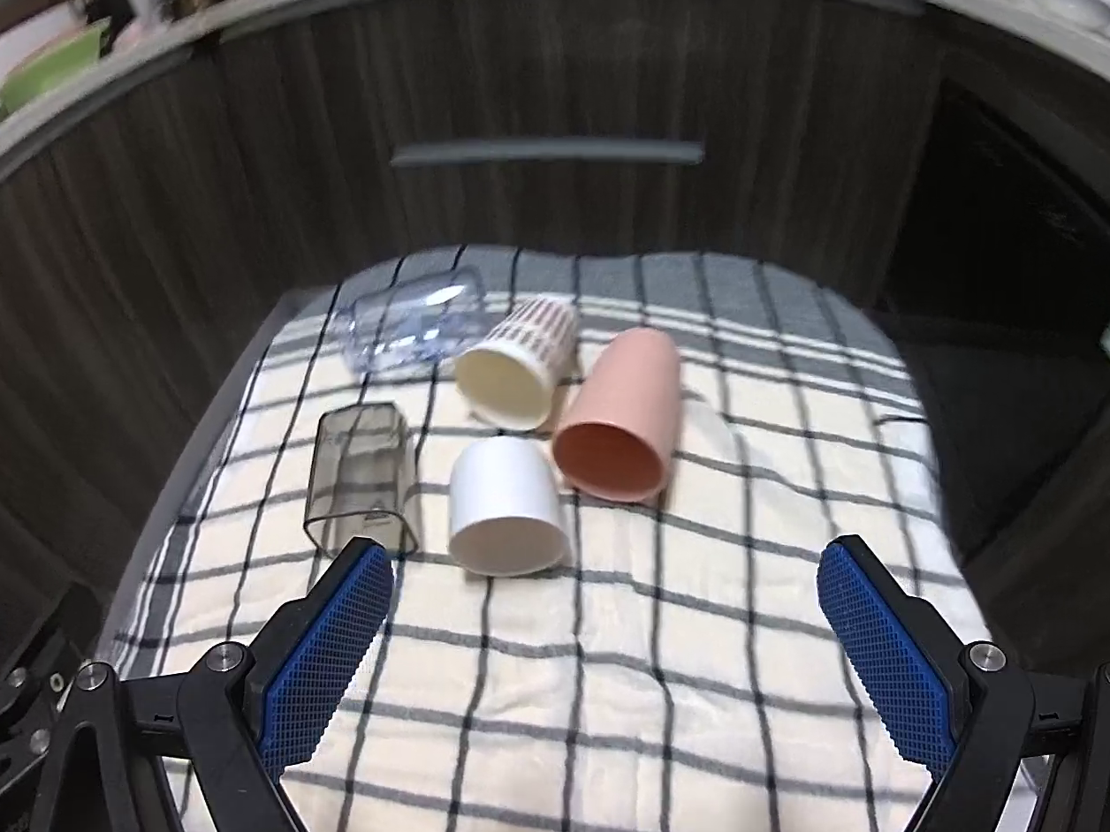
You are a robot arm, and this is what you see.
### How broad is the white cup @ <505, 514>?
60 millimetres wide.

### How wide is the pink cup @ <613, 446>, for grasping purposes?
It's about 66 millimetres across.

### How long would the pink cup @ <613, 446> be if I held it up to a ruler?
It comes to about 119 millimetres.

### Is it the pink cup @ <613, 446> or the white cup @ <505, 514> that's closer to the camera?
The white cup is nearer.

